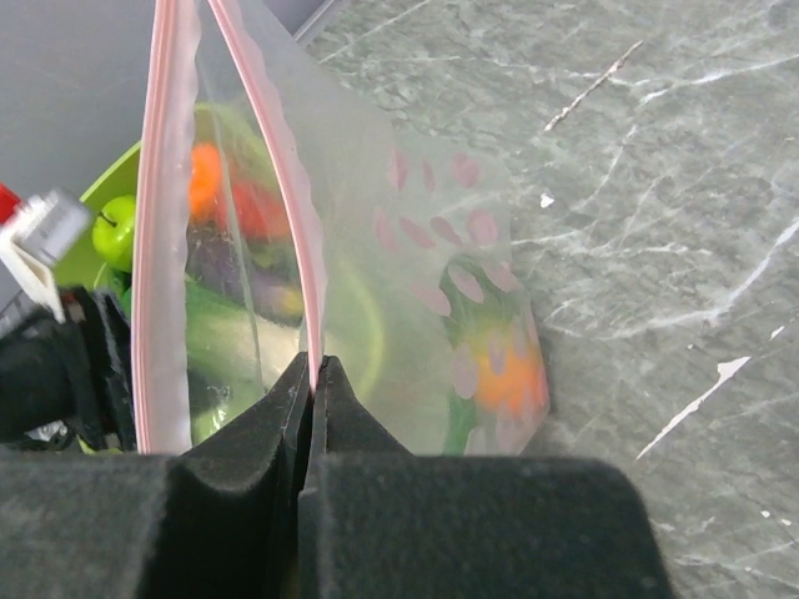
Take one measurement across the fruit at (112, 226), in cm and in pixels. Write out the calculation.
Physical size ≈ 6.8 cm
Opposite edges: (110, 266), (115, 199)
Size in pixels = sqrt((115 - 110)^2 + (266 - 199)^2) = 67 px
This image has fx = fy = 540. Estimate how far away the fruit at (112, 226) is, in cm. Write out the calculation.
Depth = focal length * physical size / size in pixels = 540 * 6.8 / 67 = 54.8 cm
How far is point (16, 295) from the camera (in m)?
0.673
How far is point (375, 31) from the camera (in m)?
0.564
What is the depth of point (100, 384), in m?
0.312
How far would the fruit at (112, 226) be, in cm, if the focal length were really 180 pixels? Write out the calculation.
Depth = focal length * physical size / size in pixels = 180 * 6.8 / 67 = 18.3 cm
